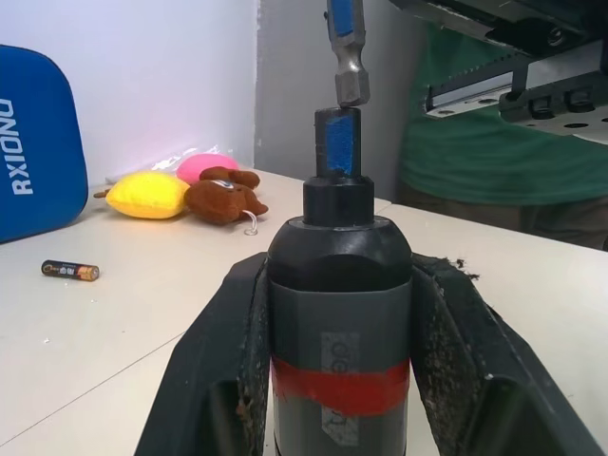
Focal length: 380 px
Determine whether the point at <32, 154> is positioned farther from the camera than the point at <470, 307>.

yes

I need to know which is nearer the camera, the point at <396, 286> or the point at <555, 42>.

point at <396, 286>

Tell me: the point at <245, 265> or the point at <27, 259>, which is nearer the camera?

point at <245, 265>

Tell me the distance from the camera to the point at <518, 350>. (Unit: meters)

0.059

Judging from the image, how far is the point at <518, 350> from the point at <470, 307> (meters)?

0.010

